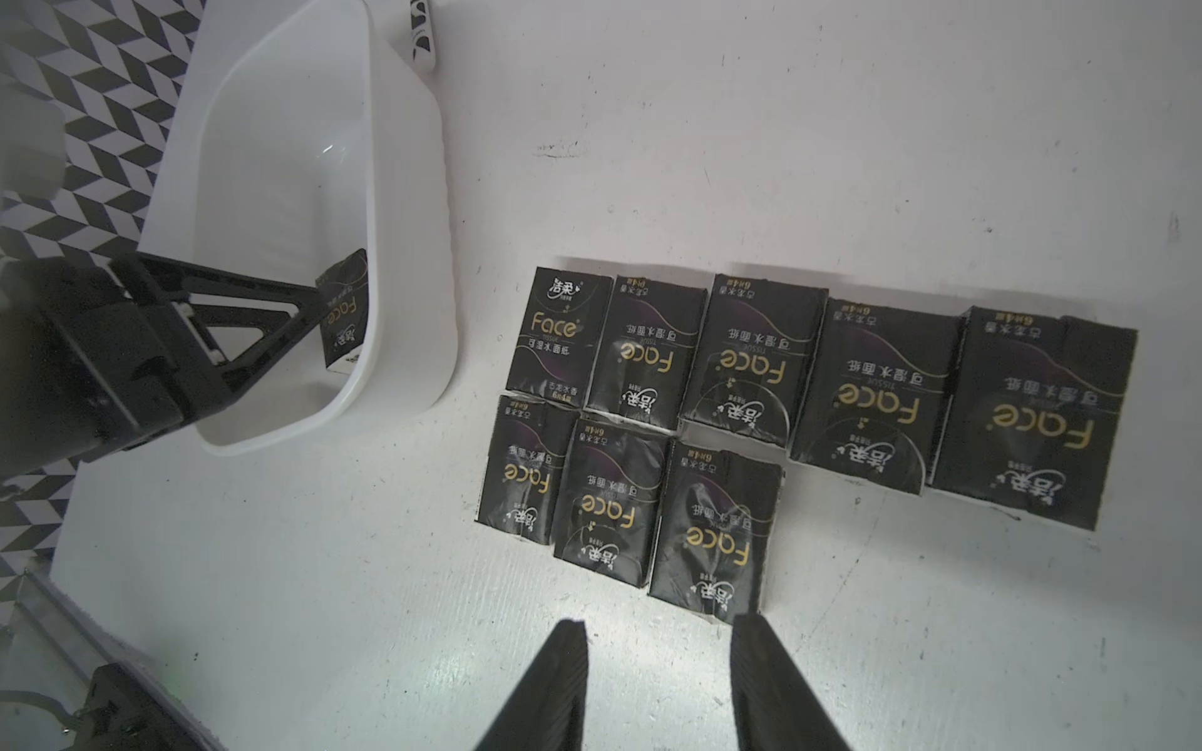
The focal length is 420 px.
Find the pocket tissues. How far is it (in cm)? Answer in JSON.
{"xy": [747, 363], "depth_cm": 16.8}
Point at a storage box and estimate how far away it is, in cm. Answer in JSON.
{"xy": [409, 195], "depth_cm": 23.0}
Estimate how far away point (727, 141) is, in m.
0.206
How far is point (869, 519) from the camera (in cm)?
16.6
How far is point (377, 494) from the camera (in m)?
0.264
